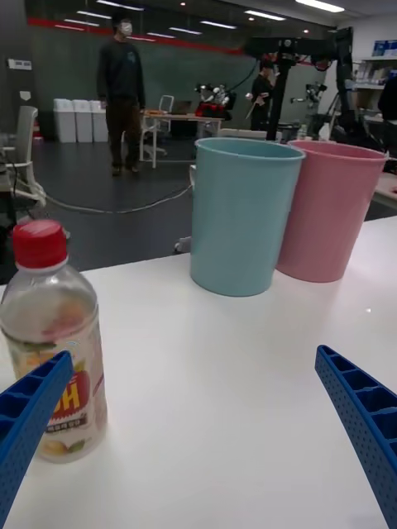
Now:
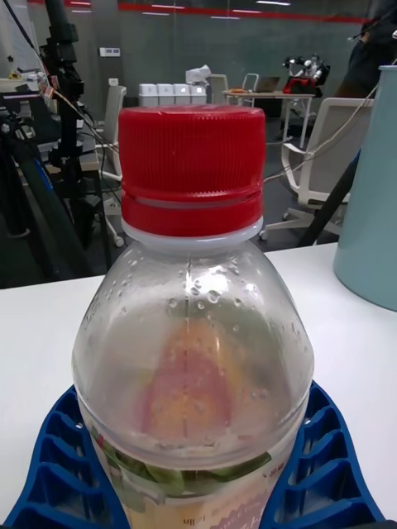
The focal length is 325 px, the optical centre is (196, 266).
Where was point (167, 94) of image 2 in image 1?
[84, 110]
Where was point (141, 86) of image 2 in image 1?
[56, 101]
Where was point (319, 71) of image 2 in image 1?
[227, 97]
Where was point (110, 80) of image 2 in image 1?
[21, 93]
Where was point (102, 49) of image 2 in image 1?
[10, 60]
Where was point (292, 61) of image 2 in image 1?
[203, 87]
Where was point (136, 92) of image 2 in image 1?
[50, 107]
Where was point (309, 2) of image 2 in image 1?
[216, 35]
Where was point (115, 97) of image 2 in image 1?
[26, 117]
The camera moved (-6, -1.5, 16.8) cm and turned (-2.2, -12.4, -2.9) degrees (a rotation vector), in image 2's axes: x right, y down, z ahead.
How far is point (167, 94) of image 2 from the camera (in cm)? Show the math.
In image 1: (84, 110)
Lens distortion: small
Without the rotation = (84, 110) rotated by (2.2, 12.4, 2.9) degrees = (165, 98)
Disparity in y = 98 - 94 = 4 px, too small to triangulate
Estimated depth: about 582.1 cm
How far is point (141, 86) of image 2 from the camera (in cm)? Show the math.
In image 1: (56, 101)
Lens distortion: small
Without the rotation = (56, 101) rotated by (2.2, 12.4, 2.9) degrees = (140, 91)
Disparity in y = 91 - 86 = 5 px, too small to triangulate
Estimated depth: about 573.6 cm
